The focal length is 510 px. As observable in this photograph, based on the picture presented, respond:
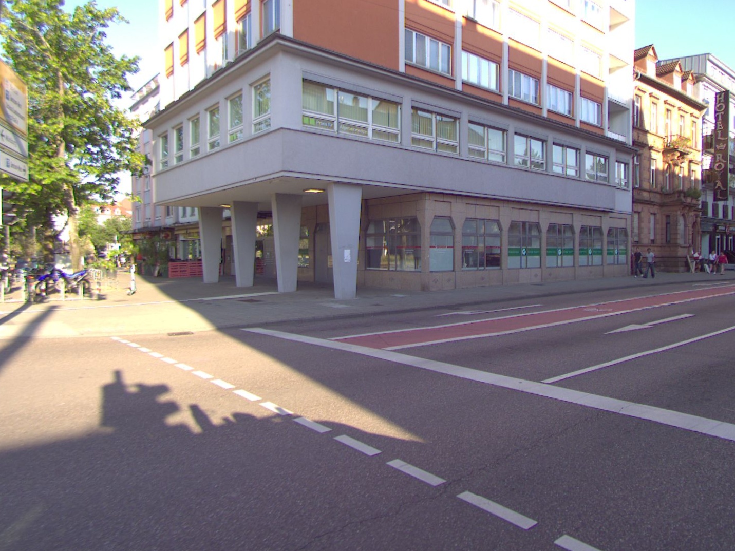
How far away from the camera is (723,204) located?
144 feet

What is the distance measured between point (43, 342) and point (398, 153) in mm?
13089

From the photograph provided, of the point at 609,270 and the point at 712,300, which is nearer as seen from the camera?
the point at 712,300

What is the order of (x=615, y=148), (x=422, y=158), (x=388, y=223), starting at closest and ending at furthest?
(x=422, y=158) → (x=388, y=223) → (x=615, y=148)

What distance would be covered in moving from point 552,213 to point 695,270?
15262 mm

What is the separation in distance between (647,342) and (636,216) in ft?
91.2

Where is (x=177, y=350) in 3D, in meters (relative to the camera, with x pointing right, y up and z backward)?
(-3.21, -1.22, -8.82)

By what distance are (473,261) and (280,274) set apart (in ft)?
29.0

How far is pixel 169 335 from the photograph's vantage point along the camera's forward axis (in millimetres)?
10848

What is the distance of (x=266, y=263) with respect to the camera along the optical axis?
31930 millimetres

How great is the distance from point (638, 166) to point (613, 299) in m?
20.9

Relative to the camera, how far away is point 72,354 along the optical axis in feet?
28.0

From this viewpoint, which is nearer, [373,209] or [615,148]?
[373,209]

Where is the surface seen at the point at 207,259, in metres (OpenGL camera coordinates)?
(-8.63, 0.86, -27.90)

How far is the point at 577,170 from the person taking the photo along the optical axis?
28.2 metres

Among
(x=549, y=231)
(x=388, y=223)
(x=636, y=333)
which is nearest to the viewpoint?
(x=636, y=333)

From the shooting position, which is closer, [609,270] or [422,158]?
[422,158]

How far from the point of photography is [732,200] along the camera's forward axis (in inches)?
1792

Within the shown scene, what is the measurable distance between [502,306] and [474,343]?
7326mm

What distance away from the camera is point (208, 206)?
27784 mm

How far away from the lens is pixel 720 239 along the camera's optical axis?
144ft

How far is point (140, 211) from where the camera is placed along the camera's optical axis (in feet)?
172

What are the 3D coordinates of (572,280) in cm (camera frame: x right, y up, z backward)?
(1049, -26, -2569)
